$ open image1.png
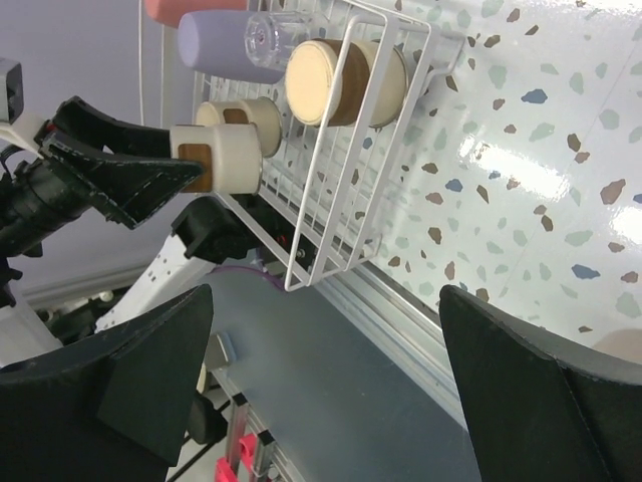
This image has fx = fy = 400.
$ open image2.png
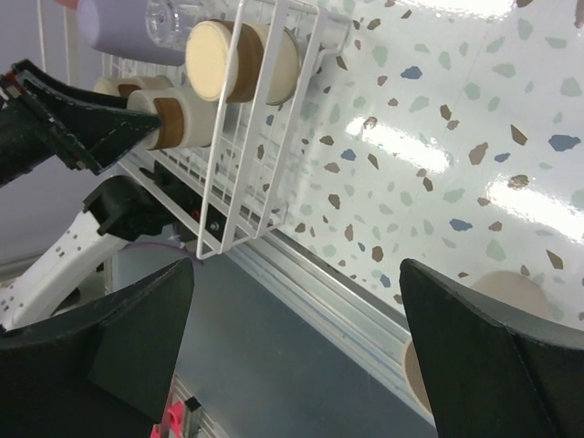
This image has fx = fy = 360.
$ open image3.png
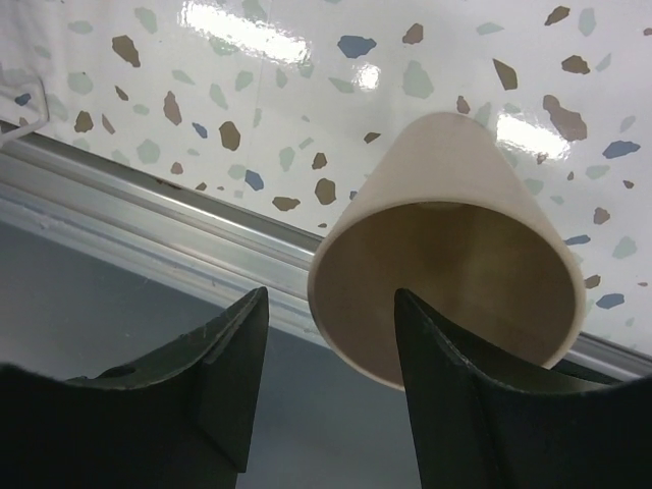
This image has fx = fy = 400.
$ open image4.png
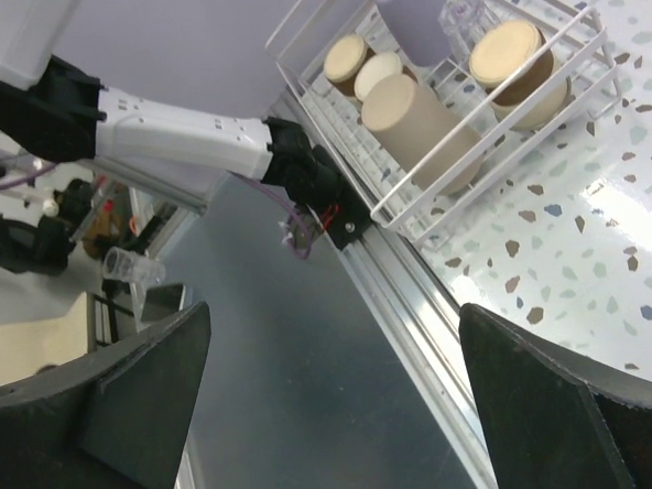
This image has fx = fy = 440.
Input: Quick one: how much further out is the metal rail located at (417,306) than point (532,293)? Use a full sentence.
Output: The depth of the metal rail located at (417,306) minus the depth of point (532,293) comes out to 8.0 cm.
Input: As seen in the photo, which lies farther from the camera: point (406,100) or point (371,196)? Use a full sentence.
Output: Comparing how far point (406,100) and point (371,196) are from the camera, the farther is point (371,196).
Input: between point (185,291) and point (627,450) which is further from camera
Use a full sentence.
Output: Of point (185,291) and point (627,450), the more remote from the camera is point (185,291).
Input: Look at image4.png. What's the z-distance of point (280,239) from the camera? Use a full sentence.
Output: Measured from the camera, point (280,239) is 72.2 cm away.
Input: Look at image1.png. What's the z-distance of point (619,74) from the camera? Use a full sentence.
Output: Point (619,74) is at a depth of 27.0 cm.
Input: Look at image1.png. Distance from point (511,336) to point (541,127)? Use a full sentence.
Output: The vector from point (541,127) to point (511,336) has a length of 28.1 cm.
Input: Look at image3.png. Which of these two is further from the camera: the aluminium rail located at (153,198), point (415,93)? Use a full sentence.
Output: Between the aluminium rail located at (153,198) and point (415,93), the more distant from the lens is the aluminium rail located at (153,198).
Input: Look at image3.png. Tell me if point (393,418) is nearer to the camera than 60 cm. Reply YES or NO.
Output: YES.
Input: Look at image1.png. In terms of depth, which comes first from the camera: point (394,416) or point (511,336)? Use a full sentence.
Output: In the depth comparison of point (394,416) and point (511,336), the closer one is point (511,336).
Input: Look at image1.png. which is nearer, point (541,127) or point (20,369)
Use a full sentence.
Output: Weighing point (541,127) against point (20,369) for camera distance, the nearer is point (20,369).
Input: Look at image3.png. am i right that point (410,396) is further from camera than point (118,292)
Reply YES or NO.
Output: NO.
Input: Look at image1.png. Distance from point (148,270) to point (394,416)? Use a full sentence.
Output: Going straight from point (394,416) to point (148,270) covers 38.6 cm.
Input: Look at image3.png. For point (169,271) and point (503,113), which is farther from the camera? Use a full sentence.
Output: Comparing point (503,113) and point (169,271), the more distant object is point (169,271).
